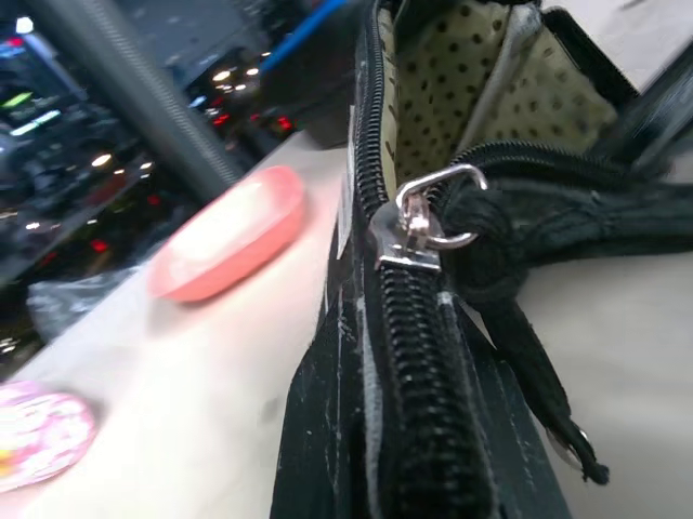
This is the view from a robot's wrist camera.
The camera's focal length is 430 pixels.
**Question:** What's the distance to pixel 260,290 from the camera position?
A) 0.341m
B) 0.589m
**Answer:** A)

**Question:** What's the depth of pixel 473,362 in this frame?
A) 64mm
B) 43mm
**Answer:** A)

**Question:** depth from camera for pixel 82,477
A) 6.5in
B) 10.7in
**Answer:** B)

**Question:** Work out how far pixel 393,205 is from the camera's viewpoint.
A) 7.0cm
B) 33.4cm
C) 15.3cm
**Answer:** A)

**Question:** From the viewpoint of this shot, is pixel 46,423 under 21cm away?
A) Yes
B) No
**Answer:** B)

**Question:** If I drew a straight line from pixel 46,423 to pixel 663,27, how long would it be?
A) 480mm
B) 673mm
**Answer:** A)

